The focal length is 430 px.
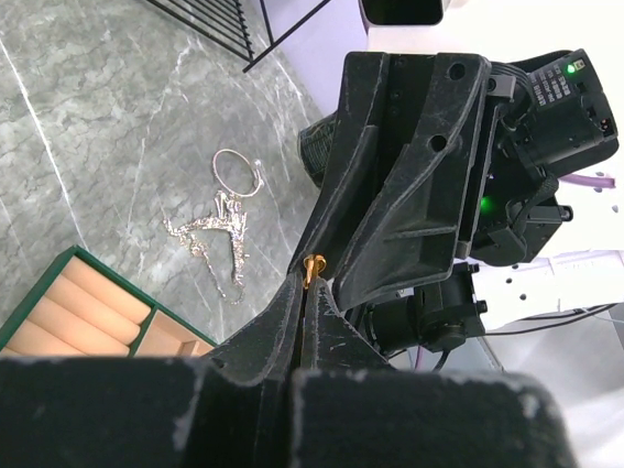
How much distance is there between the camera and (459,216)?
183 mm

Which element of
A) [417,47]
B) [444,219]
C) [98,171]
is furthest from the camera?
[98,171]

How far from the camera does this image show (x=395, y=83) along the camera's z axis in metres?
0.199

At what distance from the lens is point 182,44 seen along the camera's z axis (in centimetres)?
46.0

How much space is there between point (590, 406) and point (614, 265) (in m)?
0.741

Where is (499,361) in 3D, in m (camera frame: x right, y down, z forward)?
(0.444, 0.303, 1.002)

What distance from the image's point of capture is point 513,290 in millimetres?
442

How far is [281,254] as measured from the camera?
1.546ft

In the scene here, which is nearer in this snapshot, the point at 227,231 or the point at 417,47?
the point at 417,47

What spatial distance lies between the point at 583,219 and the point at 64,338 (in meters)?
0.379

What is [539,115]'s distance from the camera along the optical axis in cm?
24.1

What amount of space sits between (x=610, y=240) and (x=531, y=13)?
0.359 metres

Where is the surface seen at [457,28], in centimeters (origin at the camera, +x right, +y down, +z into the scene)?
(6.9, -9.8, 20.2)

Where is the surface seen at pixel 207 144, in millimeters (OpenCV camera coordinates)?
(-105, -90, 438)

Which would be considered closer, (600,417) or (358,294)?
(358,294)

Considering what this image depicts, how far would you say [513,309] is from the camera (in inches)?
17.55

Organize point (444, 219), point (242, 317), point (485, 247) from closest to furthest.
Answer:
point (444, 219), point (485, 247), point (242, 317)

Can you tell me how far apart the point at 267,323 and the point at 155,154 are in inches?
12.59

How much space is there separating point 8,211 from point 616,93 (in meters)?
0.677

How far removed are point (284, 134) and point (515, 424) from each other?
553 millimetres

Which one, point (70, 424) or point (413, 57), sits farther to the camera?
point (413, 57)

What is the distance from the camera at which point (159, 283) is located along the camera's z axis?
338 millimetres

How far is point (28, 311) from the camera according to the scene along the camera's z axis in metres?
0.238
